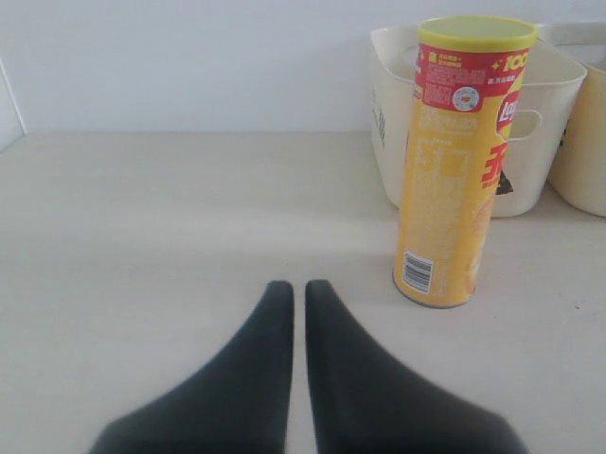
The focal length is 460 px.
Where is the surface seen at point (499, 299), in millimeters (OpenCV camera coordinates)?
(158, 74, 374)

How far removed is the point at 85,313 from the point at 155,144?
333 mm

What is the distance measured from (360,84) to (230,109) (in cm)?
18.6

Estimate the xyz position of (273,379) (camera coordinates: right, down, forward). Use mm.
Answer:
(-4, 26, 70)

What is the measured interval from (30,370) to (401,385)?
342mm

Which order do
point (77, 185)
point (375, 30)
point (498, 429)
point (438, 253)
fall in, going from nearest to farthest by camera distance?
point (498, 429) → point (438, 253) → point (77, 185) → point (375, 30)

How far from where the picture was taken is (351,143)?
0.64 m

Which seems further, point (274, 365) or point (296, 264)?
point (296, 264)

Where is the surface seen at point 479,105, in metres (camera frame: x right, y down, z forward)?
(0.108, -0.061, 0.284)

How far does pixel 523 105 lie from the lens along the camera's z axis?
1.291ft

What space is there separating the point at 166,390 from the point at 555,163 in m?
0.43

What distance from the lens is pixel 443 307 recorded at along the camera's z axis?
0.37 m

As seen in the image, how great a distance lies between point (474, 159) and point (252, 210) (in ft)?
0.85

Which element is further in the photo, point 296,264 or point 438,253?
point 296,264

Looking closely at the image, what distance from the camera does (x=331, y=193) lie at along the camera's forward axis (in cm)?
52.5

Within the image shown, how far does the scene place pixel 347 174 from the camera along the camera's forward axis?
564 millimetres

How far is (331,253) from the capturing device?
1.413 ft

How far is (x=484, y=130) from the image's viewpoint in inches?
11.48

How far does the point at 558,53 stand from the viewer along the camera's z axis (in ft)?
1.53

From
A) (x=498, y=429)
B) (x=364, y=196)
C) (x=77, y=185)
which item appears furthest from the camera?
(x=77, y=185)

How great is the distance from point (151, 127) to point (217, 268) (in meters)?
0.35

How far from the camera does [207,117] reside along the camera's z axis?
0.67 m

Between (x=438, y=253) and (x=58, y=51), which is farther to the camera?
(x=58, y=51)
